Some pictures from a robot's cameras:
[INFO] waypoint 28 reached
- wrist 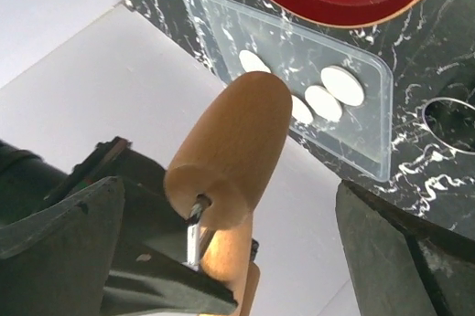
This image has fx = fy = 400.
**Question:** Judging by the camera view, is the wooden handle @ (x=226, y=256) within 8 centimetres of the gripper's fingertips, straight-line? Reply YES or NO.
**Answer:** YES.

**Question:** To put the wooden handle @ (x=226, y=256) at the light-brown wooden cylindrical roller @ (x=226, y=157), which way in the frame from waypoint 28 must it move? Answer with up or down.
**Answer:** up

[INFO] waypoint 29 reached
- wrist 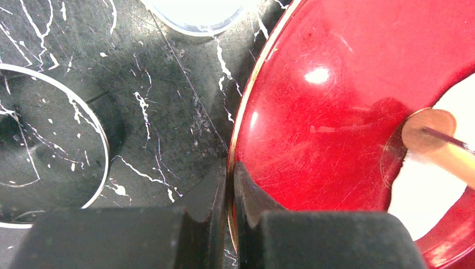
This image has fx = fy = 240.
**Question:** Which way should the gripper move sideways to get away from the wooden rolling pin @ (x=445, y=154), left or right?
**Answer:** left

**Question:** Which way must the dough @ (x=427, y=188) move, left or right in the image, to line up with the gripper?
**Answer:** left

